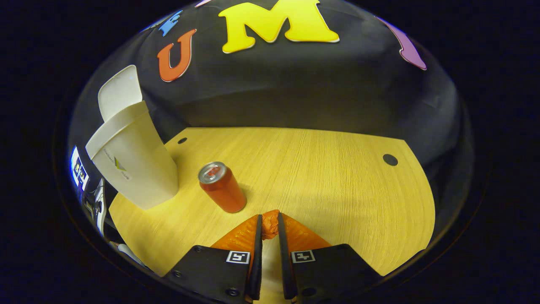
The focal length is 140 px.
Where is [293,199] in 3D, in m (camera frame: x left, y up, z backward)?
(-0.049, -0.105, -0.270)

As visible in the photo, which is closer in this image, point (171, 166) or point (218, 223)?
point (218, 223)

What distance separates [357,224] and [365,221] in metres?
0.021

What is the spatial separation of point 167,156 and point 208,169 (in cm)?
25.6

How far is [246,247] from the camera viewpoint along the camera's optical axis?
0.075 metres

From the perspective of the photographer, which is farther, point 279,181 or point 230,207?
point 279,181

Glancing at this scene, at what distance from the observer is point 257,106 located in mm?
447

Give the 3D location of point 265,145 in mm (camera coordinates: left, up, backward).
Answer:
(19, 41, -441)

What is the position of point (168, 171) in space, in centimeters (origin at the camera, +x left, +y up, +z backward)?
(27.8, -4.7, -28.5)

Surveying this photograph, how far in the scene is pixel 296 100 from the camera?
39.0 cm

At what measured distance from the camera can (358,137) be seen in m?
0.416

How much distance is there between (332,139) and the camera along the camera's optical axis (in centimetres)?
42.6

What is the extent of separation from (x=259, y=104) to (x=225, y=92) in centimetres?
14.0

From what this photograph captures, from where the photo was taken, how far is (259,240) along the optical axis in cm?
8.6

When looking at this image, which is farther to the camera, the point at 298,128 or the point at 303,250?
the point at 298,128

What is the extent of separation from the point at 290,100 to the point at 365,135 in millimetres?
322

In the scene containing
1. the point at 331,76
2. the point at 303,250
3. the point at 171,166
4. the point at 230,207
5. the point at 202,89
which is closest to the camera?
the point at 303,250

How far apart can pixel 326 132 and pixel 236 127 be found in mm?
379

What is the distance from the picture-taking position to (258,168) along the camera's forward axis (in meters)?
0.361

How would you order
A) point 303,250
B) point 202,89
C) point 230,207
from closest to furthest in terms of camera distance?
point 303,250, point 230,207, point 202,89

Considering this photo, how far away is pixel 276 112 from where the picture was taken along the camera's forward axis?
0.454 metres

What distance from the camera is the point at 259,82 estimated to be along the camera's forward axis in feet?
1.194

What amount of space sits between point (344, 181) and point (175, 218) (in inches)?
16.92
